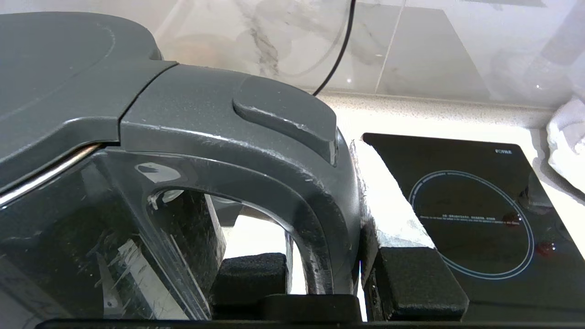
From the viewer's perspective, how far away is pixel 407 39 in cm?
50.1

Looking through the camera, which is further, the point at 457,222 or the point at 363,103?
the point at 363,103

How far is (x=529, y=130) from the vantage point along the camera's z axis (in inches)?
23.71

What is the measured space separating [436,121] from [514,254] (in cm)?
28.0

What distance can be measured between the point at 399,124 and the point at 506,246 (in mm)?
281

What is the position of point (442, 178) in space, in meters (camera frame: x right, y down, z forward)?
(0.261, 0.020, 0.522)

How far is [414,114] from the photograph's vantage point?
60.3cm

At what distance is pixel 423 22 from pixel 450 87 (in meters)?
0.153

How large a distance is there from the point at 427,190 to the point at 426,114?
0.181 m

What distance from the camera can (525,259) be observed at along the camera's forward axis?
436 millimetres

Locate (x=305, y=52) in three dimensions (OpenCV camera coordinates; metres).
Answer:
(0.020, -0.205, 0.528)

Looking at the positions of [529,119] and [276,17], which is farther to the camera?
[529,119]

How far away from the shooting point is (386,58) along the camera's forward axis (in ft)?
1.737

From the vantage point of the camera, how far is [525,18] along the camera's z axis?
0.465 metres

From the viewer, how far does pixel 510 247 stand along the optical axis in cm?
44.6

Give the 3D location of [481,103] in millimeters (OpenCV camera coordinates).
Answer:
(376, -129, 594)

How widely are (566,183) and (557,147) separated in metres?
0.067

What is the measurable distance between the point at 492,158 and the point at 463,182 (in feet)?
0.313

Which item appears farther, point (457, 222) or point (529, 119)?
point (529, 119)

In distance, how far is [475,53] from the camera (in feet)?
1.686

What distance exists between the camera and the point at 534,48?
0.502 m
